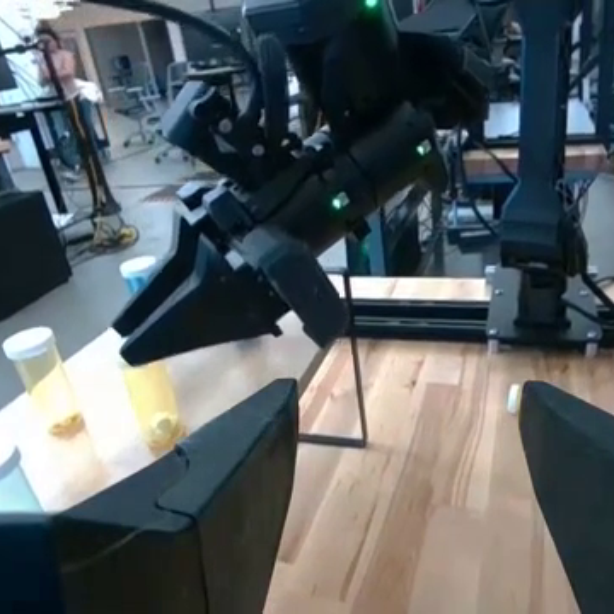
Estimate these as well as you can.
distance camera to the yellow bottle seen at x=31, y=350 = 31.5 centimetres
